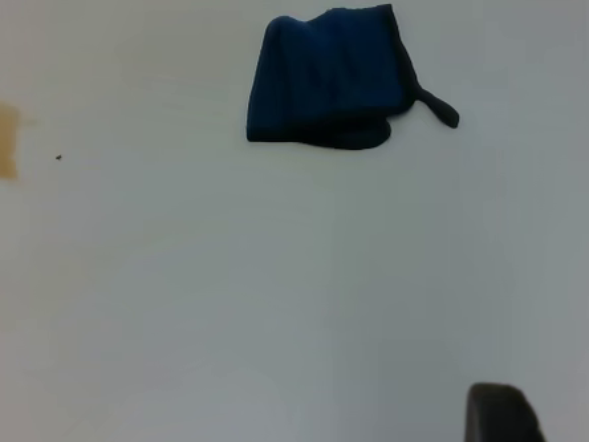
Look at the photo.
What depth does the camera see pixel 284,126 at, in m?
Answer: The camera is 0.587 m from pixel 284,126.
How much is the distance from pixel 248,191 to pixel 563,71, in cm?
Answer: Approximately 25.9 cm.
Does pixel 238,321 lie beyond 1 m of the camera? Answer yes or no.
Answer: No
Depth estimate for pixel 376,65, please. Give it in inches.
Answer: Depth: 24.0 in.
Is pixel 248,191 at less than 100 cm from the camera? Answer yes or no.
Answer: Yes
